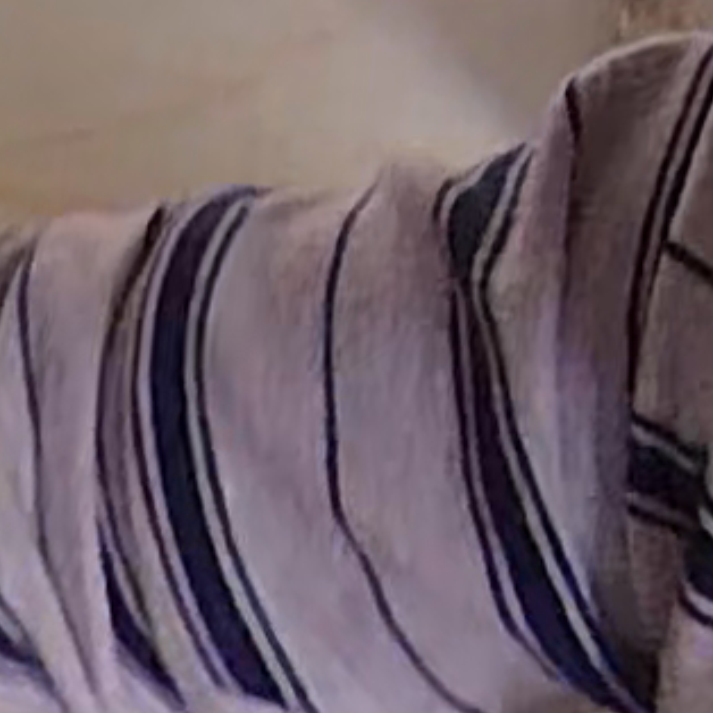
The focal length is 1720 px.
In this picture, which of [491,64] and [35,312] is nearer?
[35,312]

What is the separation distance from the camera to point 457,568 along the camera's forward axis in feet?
0.92

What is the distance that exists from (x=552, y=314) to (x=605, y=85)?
0.04 metres

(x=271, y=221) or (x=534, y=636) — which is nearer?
(x=534, y=636)

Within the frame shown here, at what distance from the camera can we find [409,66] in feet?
5.01

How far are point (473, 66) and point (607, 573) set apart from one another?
1315 mm

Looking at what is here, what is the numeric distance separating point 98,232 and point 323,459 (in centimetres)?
8.1

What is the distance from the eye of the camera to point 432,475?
0.909 feet

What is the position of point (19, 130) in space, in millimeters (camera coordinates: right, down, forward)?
(-275, -185, 1427)

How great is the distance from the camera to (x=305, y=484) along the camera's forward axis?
0.961 ft

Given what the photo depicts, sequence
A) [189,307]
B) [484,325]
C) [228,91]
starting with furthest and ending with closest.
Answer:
1. [228,91]
2. [189,307]
3. [484,325]

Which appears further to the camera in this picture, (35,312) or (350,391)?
(35,312)

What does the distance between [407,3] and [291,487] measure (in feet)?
4.06

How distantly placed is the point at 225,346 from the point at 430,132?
1.29 metres

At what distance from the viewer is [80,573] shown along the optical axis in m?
0.31

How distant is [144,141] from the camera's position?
1471 millimetres

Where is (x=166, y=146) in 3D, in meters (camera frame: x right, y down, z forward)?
(-0.161, -0.179, 1.483)

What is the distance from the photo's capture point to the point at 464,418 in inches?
10.84

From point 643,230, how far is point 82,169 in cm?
123.8

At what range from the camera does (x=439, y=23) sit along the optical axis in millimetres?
1517

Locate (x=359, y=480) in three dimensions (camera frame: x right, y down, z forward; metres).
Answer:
(0.001, 0.020, 0.286)

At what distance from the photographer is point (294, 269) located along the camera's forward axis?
0.31 m

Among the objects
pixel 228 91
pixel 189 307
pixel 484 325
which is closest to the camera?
pixel 484 325
